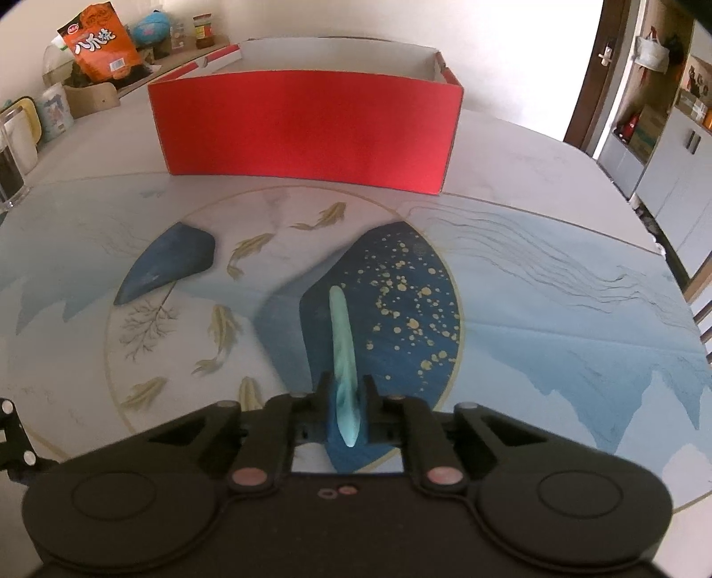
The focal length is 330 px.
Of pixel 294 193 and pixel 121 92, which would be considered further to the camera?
pixel 121 92

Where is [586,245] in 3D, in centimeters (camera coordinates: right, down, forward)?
(23.6, -5.8, 26.4)

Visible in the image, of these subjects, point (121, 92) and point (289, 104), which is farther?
point (121, 92)

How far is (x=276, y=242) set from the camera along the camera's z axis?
238 mm

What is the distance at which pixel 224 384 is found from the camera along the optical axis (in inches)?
6.63

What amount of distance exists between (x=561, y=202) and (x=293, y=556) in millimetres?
396

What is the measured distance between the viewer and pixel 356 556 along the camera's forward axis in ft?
0.124

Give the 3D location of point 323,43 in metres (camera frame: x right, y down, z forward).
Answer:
(-0.033, -0.339, 0.332)

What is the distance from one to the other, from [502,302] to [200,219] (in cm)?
24.5

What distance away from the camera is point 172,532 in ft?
0.122

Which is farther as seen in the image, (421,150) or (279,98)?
(421,150)

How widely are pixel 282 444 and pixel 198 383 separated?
122 millimetres

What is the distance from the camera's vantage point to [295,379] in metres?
0.174

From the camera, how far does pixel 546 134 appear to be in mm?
967

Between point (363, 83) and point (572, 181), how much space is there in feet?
1.044

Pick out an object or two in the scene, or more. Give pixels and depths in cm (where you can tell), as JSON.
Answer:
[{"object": "table", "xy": [556, 248], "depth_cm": 25.5}, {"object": "red box", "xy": [307, 129], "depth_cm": 24.6}, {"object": "pale green stick", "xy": [342, 342]}]

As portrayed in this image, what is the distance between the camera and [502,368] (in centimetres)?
18.2

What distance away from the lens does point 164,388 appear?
0.164 meters
